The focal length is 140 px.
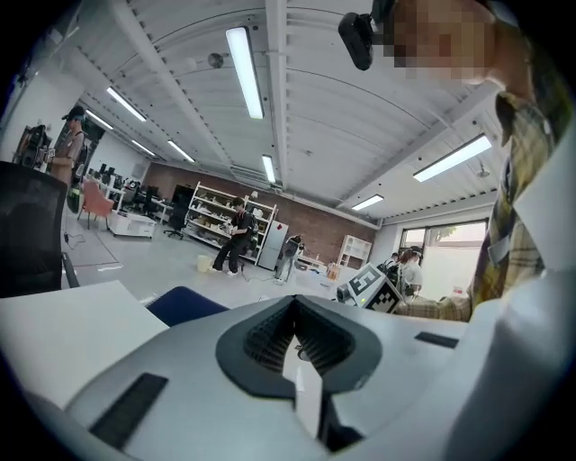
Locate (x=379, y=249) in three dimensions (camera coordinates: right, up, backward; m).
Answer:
(3.051, -0.690, -4.138)

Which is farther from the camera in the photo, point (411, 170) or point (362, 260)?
point (362, 260)

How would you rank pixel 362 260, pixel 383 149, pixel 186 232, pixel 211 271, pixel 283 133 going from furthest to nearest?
pixel 362 260 → pixel 186 232 → pixel 211 271 → pixel 283 133 → pixel 383 149

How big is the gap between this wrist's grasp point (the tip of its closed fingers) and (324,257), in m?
4.723

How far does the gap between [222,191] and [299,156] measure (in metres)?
2.991

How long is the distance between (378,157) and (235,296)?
3315mm

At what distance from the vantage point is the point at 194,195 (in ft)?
13.030

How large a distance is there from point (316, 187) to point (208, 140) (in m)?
3.248

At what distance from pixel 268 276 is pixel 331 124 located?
11.477 feet

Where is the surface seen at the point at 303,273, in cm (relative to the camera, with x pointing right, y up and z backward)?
(16.7, -53.9, -162.5)

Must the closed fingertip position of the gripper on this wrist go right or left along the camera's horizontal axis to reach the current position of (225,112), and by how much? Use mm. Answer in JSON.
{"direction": "left", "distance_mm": 1224}

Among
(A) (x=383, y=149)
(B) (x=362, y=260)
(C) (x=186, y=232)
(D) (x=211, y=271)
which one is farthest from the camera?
(B) (x=362, y=260)

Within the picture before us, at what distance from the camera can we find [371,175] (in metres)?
2.498

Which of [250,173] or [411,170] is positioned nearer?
[411,170]

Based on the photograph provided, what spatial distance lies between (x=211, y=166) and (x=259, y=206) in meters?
2.364

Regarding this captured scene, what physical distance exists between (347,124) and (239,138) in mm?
2329

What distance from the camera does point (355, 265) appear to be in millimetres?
4541

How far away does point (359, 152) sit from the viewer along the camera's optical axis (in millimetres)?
2060

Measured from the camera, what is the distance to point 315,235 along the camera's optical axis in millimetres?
4626

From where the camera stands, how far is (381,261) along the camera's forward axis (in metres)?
3.907

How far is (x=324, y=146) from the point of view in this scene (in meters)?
2.230

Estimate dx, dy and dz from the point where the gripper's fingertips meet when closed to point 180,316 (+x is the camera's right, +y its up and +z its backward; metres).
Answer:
(-0.361, -0.226, -0.211)

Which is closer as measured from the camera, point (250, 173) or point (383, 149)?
point (383, 149)

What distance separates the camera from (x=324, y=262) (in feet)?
15.001

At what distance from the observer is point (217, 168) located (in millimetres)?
4294

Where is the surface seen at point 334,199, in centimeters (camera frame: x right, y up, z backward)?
(146.1, 100.6, -431.4)

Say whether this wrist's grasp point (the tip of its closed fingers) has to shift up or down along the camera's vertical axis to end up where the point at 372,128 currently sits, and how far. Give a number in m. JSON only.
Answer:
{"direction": "up", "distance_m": 1.492}
